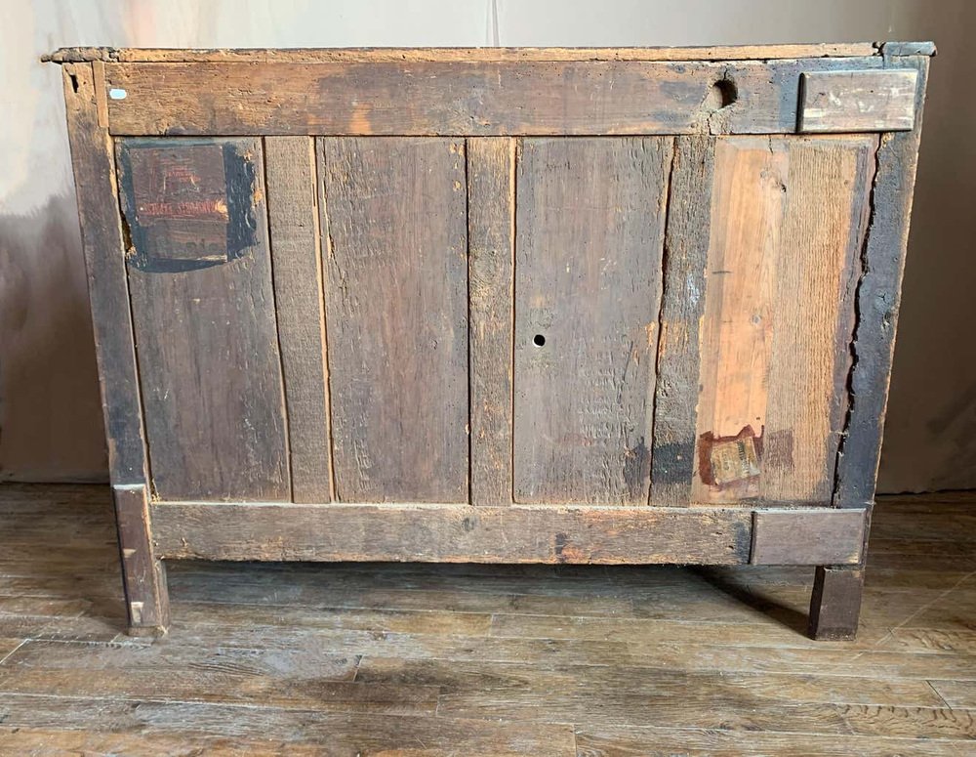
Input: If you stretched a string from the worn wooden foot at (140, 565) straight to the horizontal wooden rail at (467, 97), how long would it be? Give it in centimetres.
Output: 90 cm
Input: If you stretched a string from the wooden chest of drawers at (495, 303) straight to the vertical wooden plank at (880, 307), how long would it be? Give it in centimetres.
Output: 58 cm
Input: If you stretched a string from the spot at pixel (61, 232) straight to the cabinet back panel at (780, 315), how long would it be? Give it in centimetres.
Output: 154 cm
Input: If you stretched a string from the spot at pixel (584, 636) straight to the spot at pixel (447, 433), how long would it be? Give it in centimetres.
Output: 41 cm
